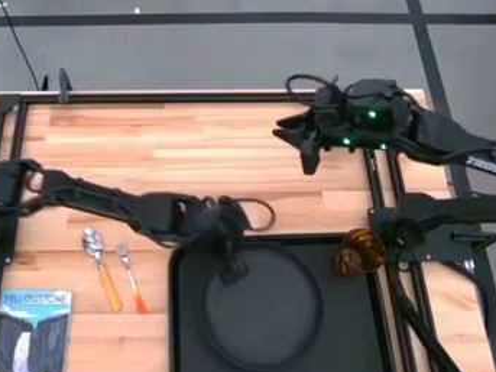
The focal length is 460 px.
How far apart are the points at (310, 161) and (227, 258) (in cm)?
24.7
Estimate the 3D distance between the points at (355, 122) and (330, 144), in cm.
5.7
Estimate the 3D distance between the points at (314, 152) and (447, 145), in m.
0.20
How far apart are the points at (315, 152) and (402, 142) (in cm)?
13.0
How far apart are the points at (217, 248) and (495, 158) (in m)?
0.47
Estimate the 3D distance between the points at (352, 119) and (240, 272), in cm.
33.1
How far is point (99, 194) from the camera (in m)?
0.72
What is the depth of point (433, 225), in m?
0.90
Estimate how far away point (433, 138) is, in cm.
70.1
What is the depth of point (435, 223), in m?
0.90
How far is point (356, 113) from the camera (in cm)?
77.7
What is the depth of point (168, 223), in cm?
75.9
